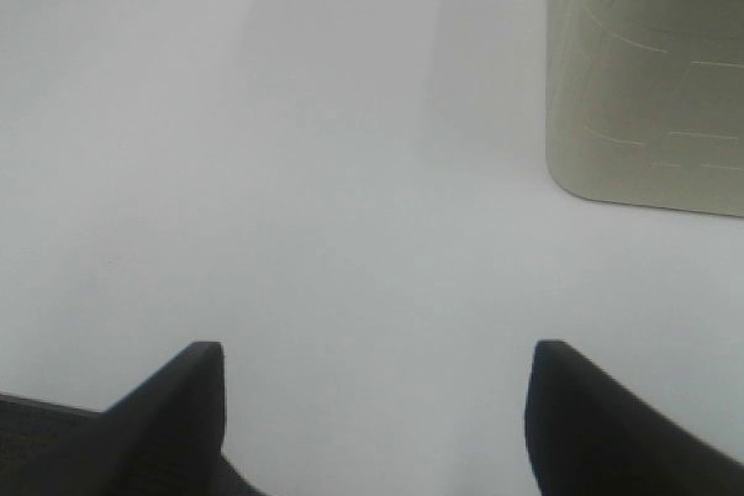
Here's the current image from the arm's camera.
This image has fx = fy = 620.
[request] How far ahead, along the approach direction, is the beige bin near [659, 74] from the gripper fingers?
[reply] Approx. 0.202 m
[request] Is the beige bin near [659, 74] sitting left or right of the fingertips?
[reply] Right
